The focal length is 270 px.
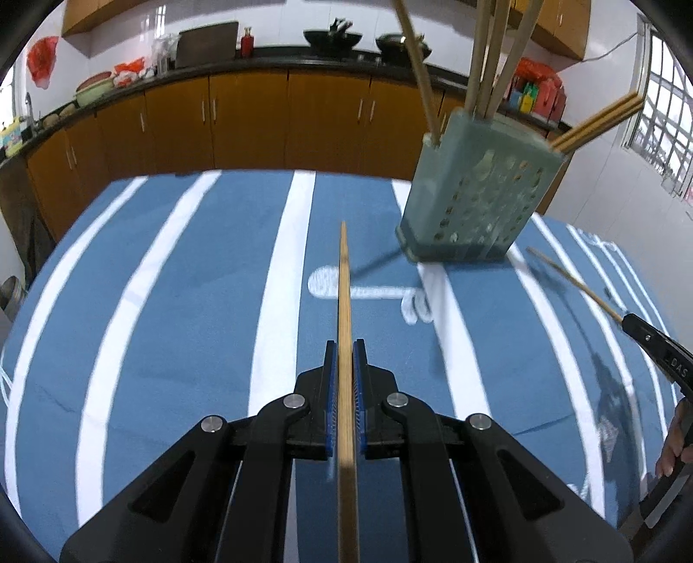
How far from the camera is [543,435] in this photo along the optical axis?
5.37 inches

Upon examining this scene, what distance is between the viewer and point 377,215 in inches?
11.28

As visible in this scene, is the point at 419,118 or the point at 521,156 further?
the point at 419,118

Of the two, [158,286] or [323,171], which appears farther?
[323,171]

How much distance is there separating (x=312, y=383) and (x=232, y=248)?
0.580 feet

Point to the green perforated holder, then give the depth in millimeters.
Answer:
[471, 199], 199 millimeters

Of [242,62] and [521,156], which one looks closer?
[521,156]

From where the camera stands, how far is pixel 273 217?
0.858ft

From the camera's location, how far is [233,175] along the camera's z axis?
0.313m

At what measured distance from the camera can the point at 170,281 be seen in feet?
0.623

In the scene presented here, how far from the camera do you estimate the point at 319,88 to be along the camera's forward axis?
0.977 metres

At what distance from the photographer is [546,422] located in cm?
14.4

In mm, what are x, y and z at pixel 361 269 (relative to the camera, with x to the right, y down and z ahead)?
(14, -10, 229)

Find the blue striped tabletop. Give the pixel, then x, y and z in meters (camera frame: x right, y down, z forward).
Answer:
(173, 303), at (-0.134, 0.017, 0.177)

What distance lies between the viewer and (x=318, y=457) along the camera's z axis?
0.061 meters

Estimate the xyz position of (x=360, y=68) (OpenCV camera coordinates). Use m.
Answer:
(0.066, -0.953, 0.918)

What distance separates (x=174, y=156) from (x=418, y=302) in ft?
4.820

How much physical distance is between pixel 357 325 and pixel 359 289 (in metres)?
0.034

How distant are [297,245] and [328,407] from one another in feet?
0.599
